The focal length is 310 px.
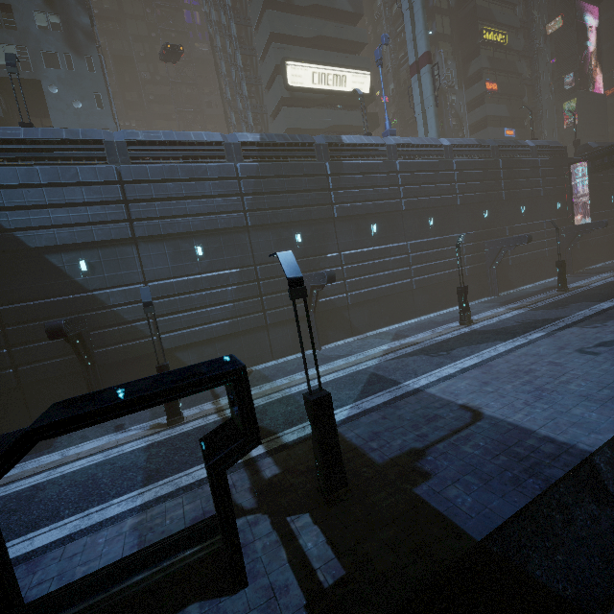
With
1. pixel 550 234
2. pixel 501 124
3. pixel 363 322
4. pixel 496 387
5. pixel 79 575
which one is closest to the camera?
pixel 79 575

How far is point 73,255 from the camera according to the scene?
14812 mm

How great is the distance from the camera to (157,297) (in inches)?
641

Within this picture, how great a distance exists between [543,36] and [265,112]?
5143 centimetres

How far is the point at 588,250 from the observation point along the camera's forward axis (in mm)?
34781

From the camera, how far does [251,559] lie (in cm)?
579

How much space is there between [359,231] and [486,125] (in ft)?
113

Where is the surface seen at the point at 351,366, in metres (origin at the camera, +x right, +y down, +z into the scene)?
(2.28, 3.02, 15.71)

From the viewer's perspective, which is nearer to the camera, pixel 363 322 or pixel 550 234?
pixel 363 322

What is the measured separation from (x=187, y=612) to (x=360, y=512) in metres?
3.45

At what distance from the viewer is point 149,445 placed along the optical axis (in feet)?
36.1

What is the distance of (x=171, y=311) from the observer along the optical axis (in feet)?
54.2

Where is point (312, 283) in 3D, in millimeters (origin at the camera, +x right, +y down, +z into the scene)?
(312, -1388, 18125)

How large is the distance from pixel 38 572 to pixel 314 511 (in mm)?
5821

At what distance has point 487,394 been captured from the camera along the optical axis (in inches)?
408

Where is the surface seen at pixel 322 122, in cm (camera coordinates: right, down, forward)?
(169, -1974, 3281)

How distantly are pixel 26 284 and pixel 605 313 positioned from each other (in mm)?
29503

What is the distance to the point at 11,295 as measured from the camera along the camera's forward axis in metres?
13.9

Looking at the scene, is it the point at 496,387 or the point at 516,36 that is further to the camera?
the point at 516,36

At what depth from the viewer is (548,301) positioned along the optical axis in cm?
2184

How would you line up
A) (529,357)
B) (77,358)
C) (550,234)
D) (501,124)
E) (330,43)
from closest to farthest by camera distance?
(529,357) → (77,358) → (550,234) → (330,43) → (501,124)

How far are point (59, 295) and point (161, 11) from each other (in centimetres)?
5926

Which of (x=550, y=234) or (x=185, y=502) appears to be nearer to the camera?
(x=185, y=502)
